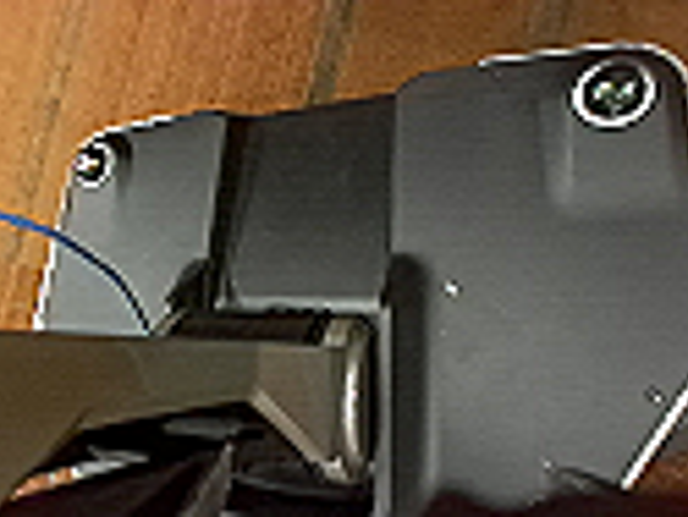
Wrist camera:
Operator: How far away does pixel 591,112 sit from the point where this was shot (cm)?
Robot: 41 cm.
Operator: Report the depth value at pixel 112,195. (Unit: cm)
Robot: Its depth is about 56 cm.
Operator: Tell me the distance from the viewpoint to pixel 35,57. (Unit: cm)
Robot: That's 105 cm.
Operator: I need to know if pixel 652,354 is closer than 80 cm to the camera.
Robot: yes
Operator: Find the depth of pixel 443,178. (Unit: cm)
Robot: I'd estimate 44 cm.
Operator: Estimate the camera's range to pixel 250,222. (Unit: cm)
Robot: Its depth is about 53 cm.
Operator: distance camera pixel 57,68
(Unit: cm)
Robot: The camera is 102 cm from pixel 57,68.
